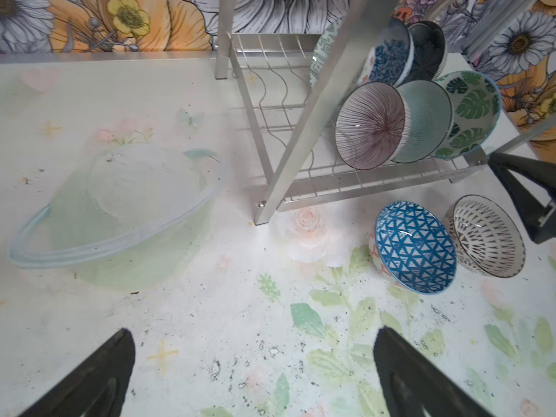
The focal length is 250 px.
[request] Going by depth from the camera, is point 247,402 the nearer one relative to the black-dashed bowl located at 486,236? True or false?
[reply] true
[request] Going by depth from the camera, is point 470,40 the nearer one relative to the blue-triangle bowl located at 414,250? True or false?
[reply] false
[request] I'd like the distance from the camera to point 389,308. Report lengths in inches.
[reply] approximately 14.3 in
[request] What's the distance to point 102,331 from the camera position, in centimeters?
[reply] approximately 25.9 cm
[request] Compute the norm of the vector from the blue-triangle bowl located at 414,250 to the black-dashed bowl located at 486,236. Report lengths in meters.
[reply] approximately 0.131 m
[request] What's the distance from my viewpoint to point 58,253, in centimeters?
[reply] approximately 27.2 cm
